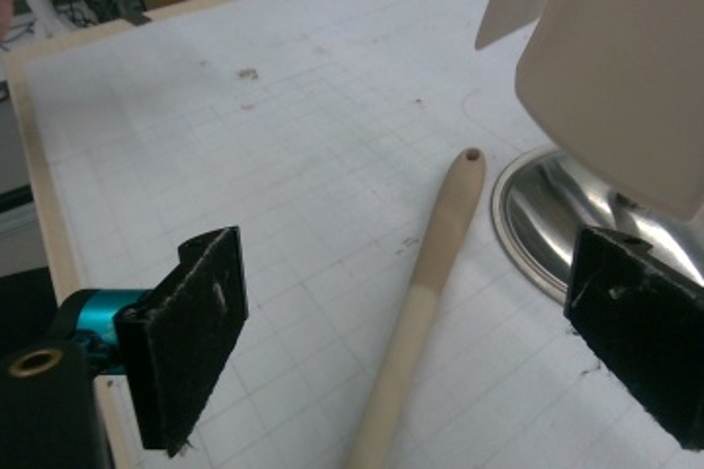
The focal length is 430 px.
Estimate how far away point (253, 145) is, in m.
0.306
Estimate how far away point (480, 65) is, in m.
0.370
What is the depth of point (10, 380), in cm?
5.4
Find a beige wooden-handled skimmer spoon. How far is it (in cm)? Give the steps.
Pixel: (423, 294)
Endpoints: (402, 305), (435, 317)
Apparent span = √((435 − 402)² + (317 − 305)²) = 35 px
Physical span ≈ 1.6 cm
Distance from the camera = focal length × physical span ÷ apparent span = 430 × 1.6 ÷ 35 = 19.7 cm
